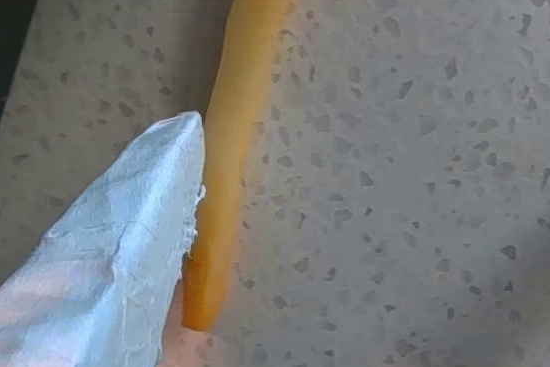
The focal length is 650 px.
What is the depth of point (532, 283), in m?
0.137
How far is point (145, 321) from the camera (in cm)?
9.2
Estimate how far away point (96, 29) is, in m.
0.132
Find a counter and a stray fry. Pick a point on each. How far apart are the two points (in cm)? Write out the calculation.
Counter: pixel (527, 22), depth ≈ 12.4 cm
Stray fry: pixel (243, 91), depth ≈ 12.9 cm
Offset across the image ≈ 5.7 cm
Depth offset = 12.9 - 12.4 = 0.5 cm
Straight-line distance = sqrt(offset across the image^2 + depth offset^2) = sqrt(5.7^2 + 0.5^2) = 5.7 cm
